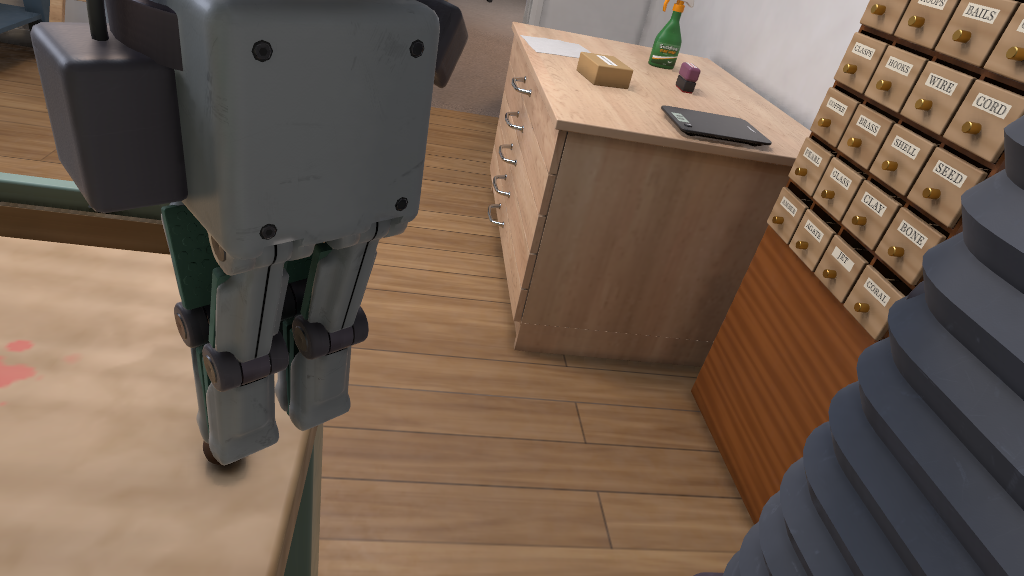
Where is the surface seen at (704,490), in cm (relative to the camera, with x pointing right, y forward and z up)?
(41.5, 133.0, -43.7)

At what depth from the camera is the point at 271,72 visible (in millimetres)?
128

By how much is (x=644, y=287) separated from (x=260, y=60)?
1.459m

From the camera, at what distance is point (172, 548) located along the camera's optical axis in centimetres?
24.7

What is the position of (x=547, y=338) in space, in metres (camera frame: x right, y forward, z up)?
(0.092, 1.596, -0.131)

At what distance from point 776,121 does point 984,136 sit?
801 millimetres

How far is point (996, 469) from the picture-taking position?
1.009ft

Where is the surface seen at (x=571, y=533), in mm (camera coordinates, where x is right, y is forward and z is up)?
(113, 1176, -468)

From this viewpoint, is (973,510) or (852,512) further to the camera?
(852,512)

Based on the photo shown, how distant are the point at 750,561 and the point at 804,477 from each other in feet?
0.301

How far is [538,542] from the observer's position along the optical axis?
3.759ft

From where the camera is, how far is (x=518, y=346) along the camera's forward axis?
160.2 cm

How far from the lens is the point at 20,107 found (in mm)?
2234

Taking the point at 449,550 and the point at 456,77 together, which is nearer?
the point at 449,550

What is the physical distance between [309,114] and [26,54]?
340.5 centimetres

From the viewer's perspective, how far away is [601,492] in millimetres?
1272

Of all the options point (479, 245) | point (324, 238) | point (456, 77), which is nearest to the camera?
point (324, 238)

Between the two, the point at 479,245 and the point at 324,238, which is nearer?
the point at 324,238

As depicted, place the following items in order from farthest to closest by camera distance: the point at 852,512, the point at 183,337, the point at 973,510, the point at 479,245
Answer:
the point at 479,245 > the point at 852,512 > the point at 973,510 > the point at 183,337

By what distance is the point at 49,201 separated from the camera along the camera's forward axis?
1.727 feet

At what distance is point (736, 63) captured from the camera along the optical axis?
2.040 metres

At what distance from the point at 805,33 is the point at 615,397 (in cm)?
112.2

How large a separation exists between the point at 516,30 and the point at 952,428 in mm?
1879
